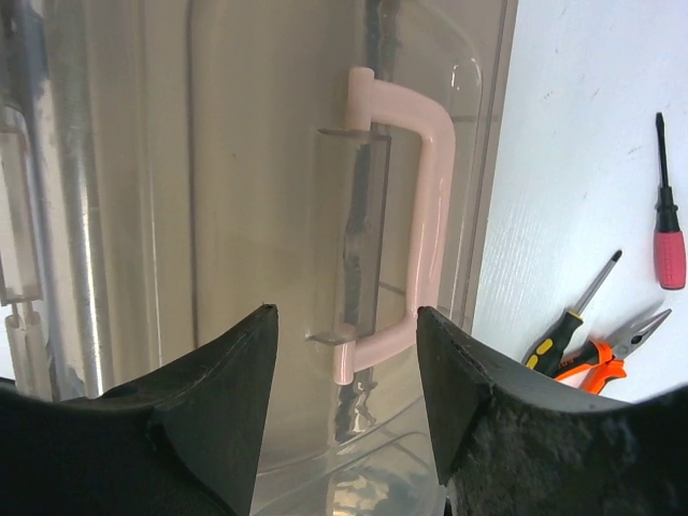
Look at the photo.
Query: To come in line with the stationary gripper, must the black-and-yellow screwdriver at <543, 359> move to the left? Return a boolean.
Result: True
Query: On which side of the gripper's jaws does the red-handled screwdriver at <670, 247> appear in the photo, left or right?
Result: Right.
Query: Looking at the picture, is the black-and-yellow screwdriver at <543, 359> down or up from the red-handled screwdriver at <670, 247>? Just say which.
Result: Down.
